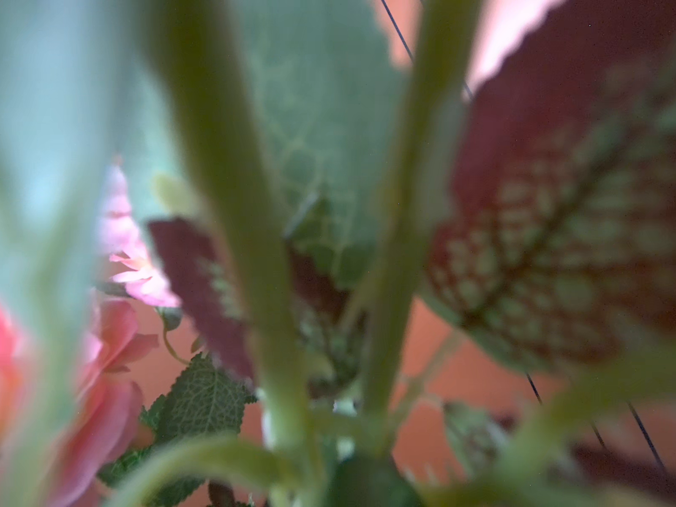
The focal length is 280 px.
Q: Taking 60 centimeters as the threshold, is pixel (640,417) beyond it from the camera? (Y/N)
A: N
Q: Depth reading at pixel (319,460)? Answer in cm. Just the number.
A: 7
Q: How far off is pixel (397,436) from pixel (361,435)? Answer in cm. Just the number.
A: 46
